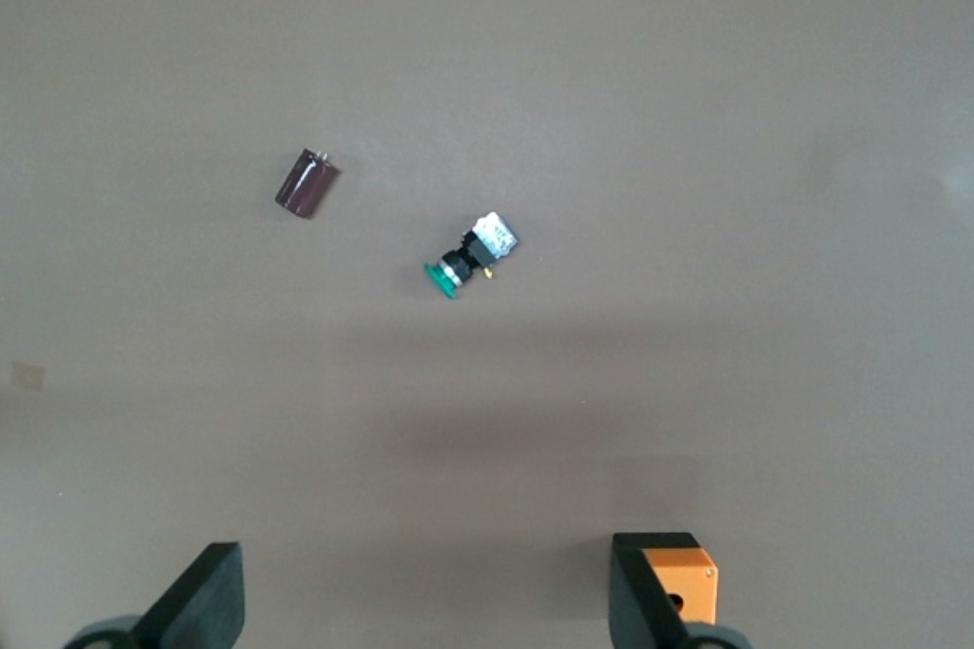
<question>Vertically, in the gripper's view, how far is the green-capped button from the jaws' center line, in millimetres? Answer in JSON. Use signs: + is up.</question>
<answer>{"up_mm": 80}</answer>
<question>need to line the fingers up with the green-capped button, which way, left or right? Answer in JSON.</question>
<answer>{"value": "right"}</answer>
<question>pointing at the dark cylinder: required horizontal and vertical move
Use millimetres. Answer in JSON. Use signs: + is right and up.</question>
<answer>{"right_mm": -125, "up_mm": 142}</answer>
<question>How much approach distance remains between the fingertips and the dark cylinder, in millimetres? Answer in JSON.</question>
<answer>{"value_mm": 380}</answer>
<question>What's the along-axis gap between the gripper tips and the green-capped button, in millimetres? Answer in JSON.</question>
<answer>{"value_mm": 379}</answer>
